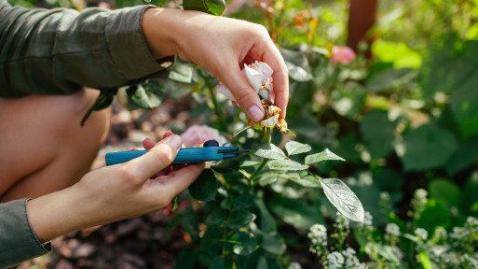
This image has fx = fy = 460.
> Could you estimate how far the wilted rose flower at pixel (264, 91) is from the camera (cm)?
Somewhere near 50.5 cm.
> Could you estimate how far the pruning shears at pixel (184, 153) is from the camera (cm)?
Somewhere near 50.5 cm.
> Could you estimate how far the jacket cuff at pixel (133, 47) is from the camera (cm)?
Somewhere near 56.5 cm.
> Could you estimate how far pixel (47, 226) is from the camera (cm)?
Somewhere near 48.1 cm.
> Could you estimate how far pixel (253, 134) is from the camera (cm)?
Somewhere near 65.6 cm.
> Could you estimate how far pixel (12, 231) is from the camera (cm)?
Somewhere near 48.0 cm.
